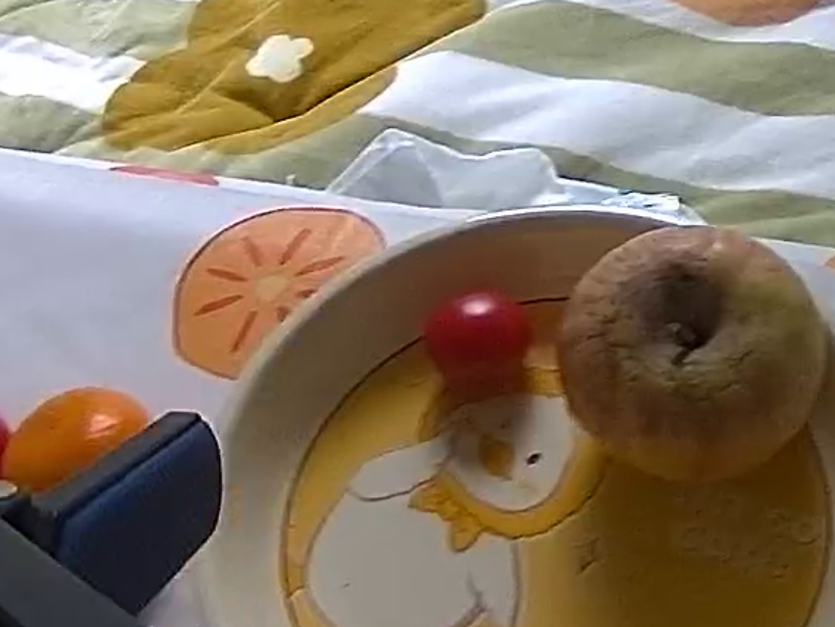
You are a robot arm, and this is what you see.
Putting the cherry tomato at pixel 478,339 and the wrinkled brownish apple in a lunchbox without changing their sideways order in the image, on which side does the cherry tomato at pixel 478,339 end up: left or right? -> Left.
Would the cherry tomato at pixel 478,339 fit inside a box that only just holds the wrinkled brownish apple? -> Yes.
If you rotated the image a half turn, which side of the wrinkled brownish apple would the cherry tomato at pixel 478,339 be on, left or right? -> Right.
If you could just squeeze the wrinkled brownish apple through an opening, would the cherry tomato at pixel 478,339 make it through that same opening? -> Yes.
